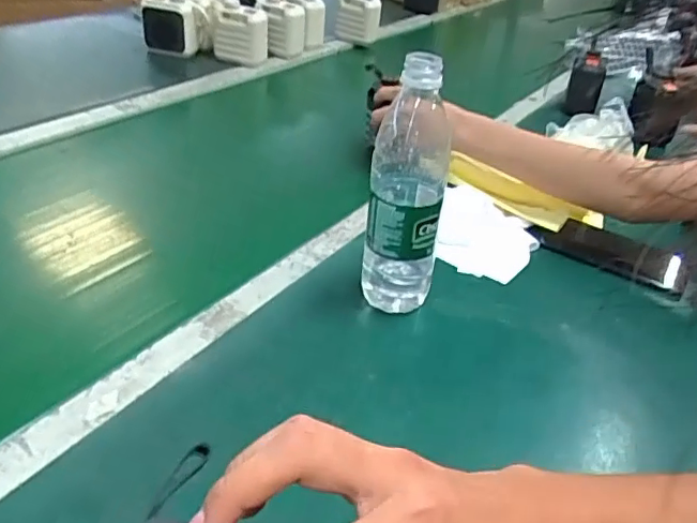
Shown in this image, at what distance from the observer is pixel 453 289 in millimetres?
594

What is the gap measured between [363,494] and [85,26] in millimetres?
1089

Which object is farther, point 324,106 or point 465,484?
point 324,106

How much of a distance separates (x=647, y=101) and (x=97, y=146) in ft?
2.617

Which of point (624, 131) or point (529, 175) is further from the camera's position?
point (624, 131)

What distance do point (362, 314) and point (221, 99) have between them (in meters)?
0.556

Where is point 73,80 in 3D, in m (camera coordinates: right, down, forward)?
(-0.456, -0.300, 1.045)

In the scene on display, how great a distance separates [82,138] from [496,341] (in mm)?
617

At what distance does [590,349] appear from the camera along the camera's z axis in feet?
1.823

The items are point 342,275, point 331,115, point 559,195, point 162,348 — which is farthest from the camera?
point 331,115

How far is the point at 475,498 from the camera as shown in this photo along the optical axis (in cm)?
26.4

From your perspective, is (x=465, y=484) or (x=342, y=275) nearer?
(x=465, y=484)

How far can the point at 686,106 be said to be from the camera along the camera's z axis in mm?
878

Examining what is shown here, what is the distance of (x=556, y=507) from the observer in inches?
11.60

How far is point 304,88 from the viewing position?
3.455 ft

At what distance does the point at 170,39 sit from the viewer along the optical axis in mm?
1084

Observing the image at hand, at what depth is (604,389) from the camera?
531 millimetres

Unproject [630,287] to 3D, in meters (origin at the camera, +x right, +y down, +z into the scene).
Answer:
(0.294, 0.027, 0.620)

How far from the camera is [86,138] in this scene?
2.766 ft

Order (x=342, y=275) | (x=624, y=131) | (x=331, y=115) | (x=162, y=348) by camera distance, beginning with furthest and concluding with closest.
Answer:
(x=331, y=115) → (x=624, y=131) → (x=342, y=275) → (x=162, y=348)

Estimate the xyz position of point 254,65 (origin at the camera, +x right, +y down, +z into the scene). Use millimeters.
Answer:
(-166, -347, 1097)

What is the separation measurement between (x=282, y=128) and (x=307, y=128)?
41mm

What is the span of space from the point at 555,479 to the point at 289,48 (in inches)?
39.96
